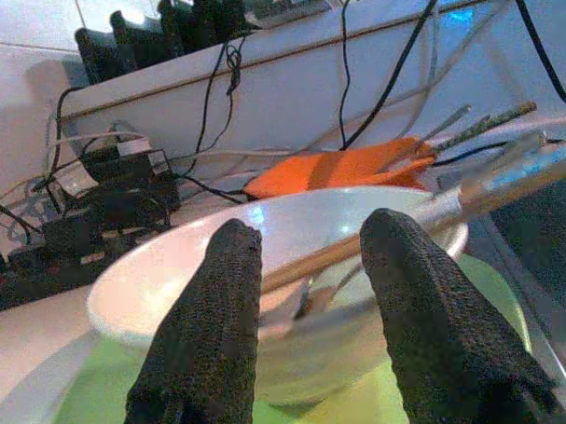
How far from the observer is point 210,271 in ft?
0.25

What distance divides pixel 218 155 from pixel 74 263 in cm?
27.9

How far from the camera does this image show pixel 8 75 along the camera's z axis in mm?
594

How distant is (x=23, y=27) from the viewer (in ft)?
2.05

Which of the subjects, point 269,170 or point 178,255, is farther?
point 269,170

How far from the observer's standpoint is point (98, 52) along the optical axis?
25.80 inches

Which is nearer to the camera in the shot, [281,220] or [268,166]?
[281,220]

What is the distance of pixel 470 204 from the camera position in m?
0.13

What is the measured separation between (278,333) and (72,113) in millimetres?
689

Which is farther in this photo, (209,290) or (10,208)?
(10,208)

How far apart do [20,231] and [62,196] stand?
10.7 cm

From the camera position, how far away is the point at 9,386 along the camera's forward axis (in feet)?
0.76

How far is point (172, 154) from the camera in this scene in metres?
0.62

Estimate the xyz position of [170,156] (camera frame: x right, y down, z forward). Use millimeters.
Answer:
(-187, -92, 623)

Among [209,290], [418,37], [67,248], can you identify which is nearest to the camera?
[209,290]

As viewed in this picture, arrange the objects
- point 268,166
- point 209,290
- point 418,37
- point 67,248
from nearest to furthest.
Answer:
point 209,290 → point 67,248 → point 418,37 → point 268,166

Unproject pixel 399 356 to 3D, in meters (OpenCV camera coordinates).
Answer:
(0.022, 0.028, 0.072)

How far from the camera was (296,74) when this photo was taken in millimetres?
516

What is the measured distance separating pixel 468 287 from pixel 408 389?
0.071 ft

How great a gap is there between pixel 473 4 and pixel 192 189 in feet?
1.50

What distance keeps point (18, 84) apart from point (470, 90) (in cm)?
68.2

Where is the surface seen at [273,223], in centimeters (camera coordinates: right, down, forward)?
(-0.6, 0.7, 23.7)

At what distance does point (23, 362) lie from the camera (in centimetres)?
25.7
